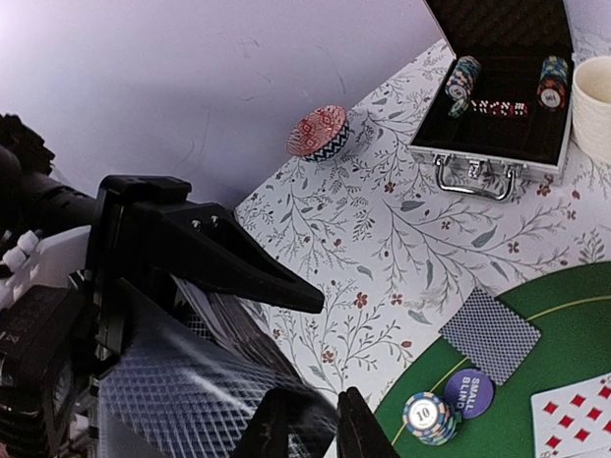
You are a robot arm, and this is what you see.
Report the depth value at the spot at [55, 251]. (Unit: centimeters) 10.2 centimeters.
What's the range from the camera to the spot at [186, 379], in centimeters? 10.7 centimeters.
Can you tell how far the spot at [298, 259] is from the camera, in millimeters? 484 millimeters.
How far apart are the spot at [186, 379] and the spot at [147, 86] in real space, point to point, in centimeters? 58.4 centimeters.
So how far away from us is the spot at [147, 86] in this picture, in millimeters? 532 millimeters.
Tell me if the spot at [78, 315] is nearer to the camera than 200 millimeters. Yes.
